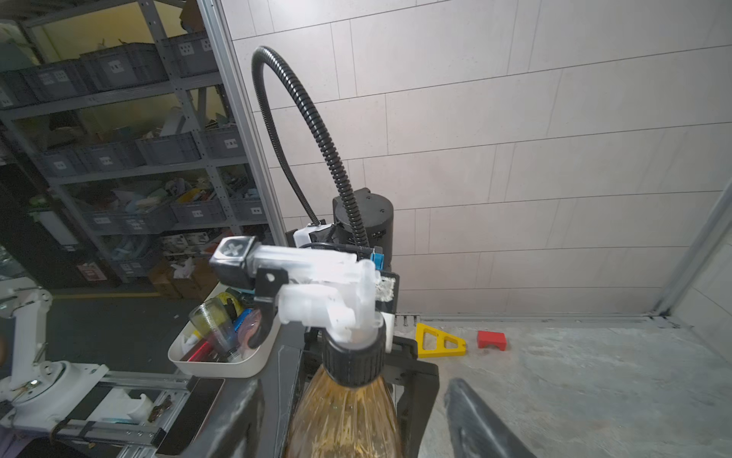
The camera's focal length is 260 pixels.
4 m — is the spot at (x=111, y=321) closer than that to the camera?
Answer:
yep
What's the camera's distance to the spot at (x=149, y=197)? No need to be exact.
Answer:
2.21 m
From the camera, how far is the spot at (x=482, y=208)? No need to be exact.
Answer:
0.63 m
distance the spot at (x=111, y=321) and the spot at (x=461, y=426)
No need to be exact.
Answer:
3.09 m
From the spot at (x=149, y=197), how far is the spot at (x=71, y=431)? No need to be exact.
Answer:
2.11 m
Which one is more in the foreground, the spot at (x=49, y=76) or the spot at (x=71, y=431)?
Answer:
the spot at (x=71, y=431)
